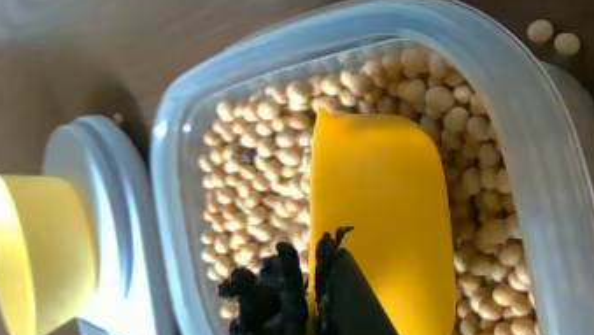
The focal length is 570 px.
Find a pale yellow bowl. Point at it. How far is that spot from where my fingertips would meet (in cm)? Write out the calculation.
Where the fingertips would meet: pixel (291, 304), depth ≈ 9.5 cm
Pale yellow bowl: pixel (39, 235), depth ≈ 35.5 cm
Ahead = object depth - fingertip depth = 35.5 - 9.5 = 26.0 cm
Right of the fingertips ≈ -15.8 cm
Down from the fingertips ≈ 5.3 cm
Distance = √(ahead² + right² + down²) = √(26.0² + (-15.8)² + 5.3²) = 30.9 cm
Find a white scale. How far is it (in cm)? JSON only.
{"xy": [128, 327], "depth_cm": 39.4}
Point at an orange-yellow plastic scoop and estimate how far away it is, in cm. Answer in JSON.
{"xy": [377, 178], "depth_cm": 12.6}
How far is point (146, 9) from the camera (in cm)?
37.8
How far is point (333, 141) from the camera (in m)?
0.131
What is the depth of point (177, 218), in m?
0.220
